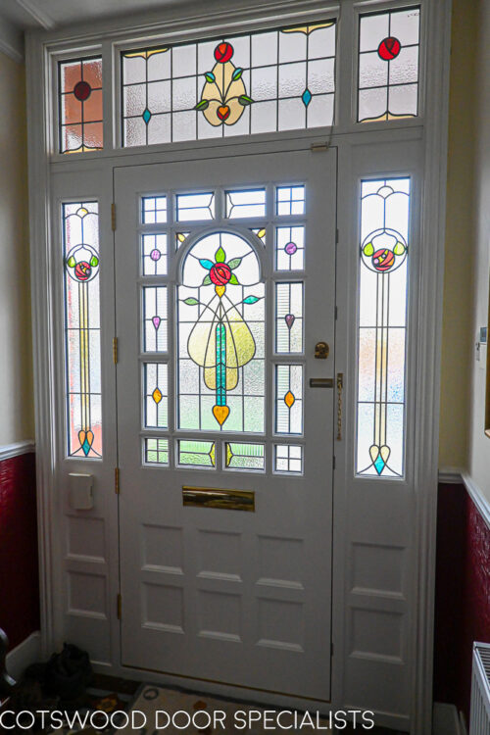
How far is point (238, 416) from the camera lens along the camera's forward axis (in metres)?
2.11

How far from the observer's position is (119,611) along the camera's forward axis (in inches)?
90.0

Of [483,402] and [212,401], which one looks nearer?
[483,402]

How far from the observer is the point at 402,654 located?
6.52 feet

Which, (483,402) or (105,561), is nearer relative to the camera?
(483,402)

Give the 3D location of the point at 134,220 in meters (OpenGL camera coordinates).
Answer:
(-0.48, 0.64, -2.17)

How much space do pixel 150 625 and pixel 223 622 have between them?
1.16ft

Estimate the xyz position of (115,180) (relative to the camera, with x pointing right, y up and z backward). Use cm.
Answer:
(-57, 82, -219)

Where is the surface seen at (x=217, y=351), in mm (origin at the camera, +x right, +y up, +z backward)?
(-120, 69, -2125)

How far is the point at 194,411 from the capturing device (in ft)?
7.09

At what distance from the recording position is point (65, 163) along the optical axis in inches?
88.5

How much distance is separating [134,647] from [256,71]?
257 cm

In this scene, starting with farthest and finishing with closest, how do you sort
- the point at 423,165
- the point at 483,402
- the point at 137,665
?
1. the point at 137,665
2. the point at 423,165
3. the point at 483,402

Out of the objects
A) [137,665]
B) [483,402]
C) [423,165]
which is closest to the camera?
[483,402]

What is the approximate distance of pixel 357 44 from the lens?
193 cm

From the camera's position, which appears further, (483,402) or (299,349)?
(299,349)

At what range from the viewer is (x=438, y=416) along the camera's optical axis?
1893mm

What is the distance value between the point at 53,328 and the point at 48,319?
0.05 metres

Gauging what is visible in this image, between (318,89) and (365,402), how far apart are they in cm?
127

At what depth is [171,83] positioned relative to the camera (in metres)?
2.14

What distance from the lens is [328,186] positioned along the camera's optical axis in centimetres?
197

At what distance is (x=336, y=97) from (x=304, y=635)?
2.19 m

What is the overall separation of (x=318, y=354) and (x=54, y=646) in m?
1.88
